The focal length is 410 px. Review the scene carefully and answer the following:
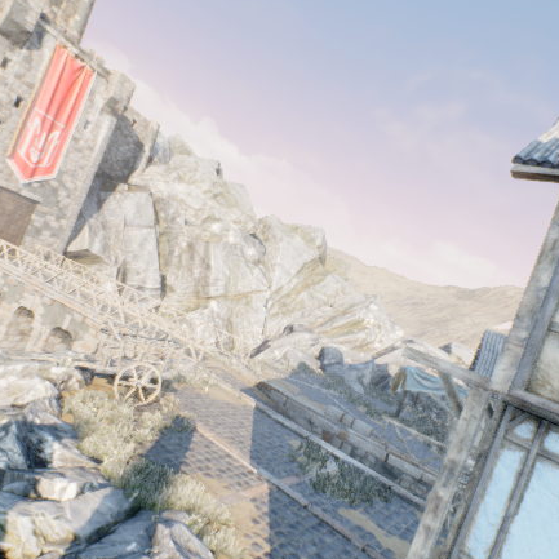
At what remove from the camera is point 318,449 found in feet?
40.9

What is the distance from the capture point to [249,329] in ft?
120

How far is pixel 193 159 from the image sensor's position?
144 feet

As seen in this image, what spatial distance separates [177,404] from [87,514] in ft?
19.7

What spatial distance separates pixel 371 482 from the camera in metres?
11.5

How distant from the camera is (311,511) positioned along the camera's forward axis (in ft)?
28.9

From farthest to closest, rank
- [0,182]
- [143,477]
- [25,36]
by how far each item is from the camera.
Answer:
1. [0,182]
2. [25,36]
3. [143,477]

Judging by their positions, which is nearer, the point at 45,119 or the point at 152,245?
the point at 45,119

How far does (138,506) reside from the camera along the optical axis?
6501 millimetres

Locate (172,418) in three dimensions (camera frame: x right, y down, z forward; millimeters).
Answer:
(-2870, 3740, 11020)

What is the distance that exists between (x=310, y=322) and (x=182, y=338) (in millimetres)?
17887

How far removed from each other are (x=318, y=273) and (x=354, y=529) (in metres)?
34.6

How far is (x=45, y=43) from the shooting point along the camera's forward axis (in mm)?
25368

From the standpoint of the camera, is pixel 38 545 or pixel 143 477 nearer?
pixel 38 545

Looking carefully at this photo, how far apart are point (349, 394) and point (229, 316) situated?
15.1 meters

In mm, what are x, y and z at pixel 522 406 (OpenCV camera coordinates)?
(3192, 1667, 5380)

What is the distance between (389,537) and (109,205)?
1289 inches

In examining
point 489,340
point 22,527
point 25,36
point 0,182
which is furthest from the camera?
point 0,182

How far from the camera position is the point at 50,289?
20.9 meters

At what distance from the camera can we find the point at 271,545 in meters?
7.16

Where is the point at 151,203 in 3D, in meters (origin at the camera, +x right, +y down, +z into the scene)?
(-11.34, -6.74, 36.87)

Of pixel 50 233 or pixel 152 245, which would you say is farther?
pixel 152 245

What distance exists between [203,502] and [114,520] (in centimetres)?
166
